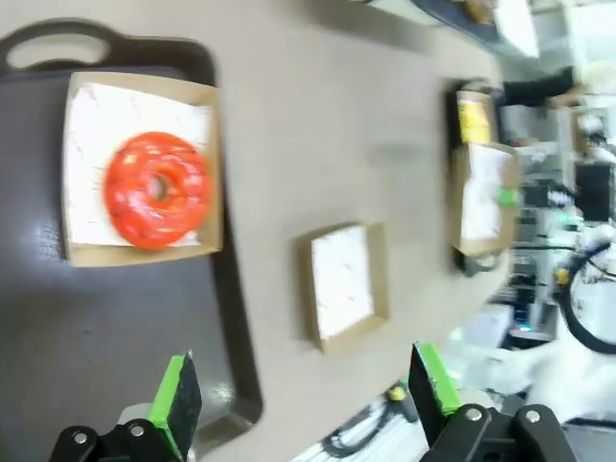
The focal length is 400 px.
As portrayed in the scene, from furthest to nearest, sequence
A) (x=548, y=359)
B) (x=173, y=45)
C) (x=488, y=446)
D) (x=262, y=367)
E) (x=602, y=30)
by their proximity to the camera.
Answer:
1. (x=602, y=30)
2. (x=548, y=359)
3. (x=262, y=367)
4. (x=173, y=45)
5. (x=488, y=446)

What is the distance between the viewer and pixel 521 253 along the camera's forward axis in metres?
2.233

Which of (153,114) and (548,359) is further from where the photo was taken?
(548,359)

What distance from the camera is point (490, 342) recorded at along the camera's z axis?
82.26 inches

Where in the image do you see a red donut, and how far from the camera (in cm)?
[156, 189], 30.1 cm

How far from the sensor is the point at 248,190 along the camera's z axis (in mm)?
409

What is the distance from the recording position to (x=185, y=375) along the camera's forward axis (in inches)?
4.62

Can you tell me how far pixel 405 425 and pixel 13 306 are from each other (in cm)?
94.5

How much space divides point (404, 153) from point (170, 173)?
0.413 meters

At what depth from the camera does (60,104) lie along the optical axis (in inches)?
10.53

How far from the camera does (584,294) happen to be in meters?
2.325

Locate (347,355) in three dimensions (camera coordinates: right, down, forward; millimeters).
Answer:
(55, 173, 529)

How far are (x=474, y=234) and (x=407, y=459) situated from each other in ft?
2.520

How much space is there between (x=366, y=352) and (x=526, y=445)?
0.495 meters

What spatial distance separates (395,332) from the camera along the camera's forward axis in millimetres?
610

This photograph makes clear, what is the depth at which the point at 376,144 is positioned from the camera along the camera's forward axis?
559 mm

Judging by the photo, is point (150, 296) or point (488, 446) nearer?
point (488, 446)

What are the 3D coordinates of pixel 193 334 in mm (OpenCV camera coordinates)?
(-110, 99, 361)
